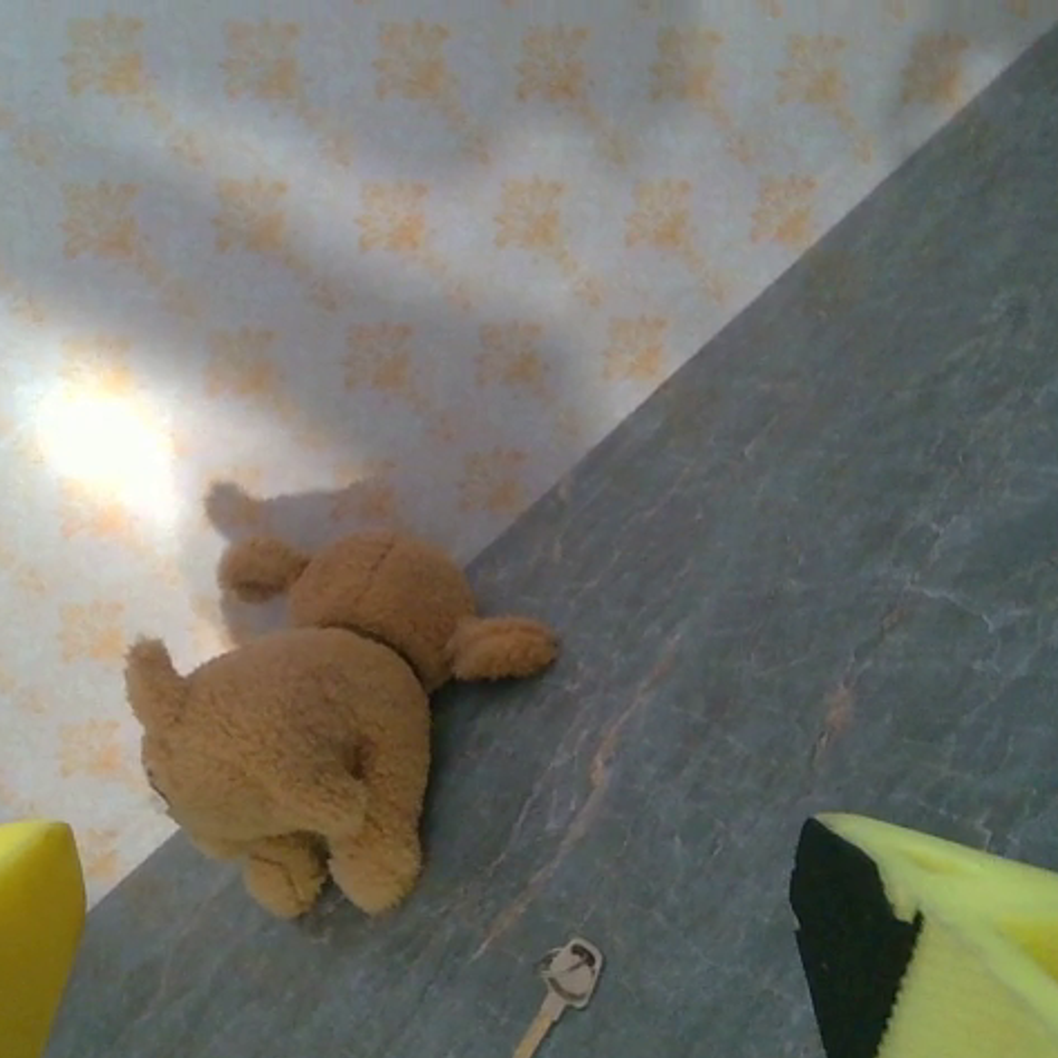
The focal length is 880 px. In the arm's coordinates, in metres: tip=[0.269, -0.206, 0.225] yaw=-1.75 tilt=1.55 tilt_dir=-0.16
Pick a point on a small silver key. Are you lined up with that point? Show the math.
Small silver key: at (571, 967)
Where the gripper would land, going straight down: below the image
Gap right in the image ≈ -0.104 m
Gap up in the image ≈ 0.161 m
Image right, in the arm's axes = (cos(yaw), sin(yaw)) = (cos(-1.75), sin(-1.75)) = (-0.178, -0.984)
Image up, in the arm's axes = (-sin(yaw), cos(yaw)) = (0.984, -0.178)
Move = gap right × image right + gap up × image up = -0.104 × (-0.178, -0.984) + 0.161 × (0.984, -0.178) = (0.177, 0.074) m
New position = tip + move = (0.269, -0.206) + (0.177, 0.074) = (0.446, -0.132) m
Length of the move = √(0.177² + 0.074²) = 0.192 m
Lined up (within 0.02 m)? 0.192 ≥ 0.02, so no
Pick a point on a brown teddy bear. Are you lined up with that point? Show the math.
Brown teddy bear: at (282, 750)
Where the gripper would land, going straight down: below the image
Gap right in the image ≈ -0.182 m
Gap up in the image ≈ 0.254 m
Image right, in the arm's axes = (cos(yaw), sin(yaw)) = (cos(-1.75), sin(-1.75)) = (-0.178, -0.984)
Image up, in the arm's axes = (-sin(yaw), cos(yaw)) = (0.984, -0.178)
Move = gap right × image right + gap up × image up = -0.182 × (-0.178, -0.984) + 0.254 × (0.984, -0.178) = (0.282, 0.134) m
New position = tip + move = (0.269, -0.206) + (0.282, 0.134) = (0.551, -0.072) m
Length of the move = √(0.282² + 0.134²) = 0.312 m
Lined up (within 0.02 m)? 0.312 ≥ 0.02, so no
